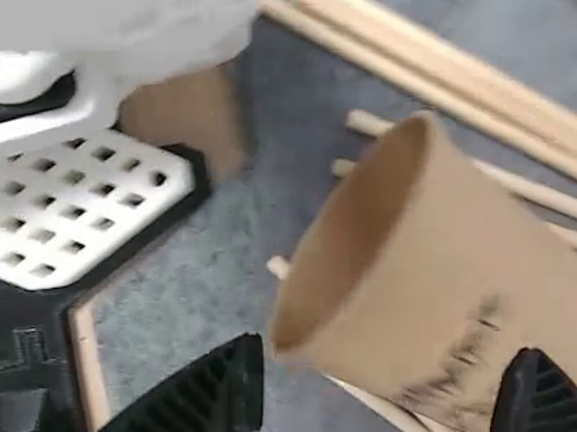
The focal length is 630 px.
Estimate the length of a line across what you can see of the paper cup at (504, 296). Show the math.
Actual size ≈ 5.9 cm
Opposite edges: (404, 407), (559, 237)
Size in the image = sqrt((559 - 404)^2 + (407 - 237)^2) = 230 px
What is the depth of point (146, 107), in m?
0.198
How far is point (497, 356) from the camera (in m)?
0.145
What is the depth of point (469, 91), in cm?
19.7
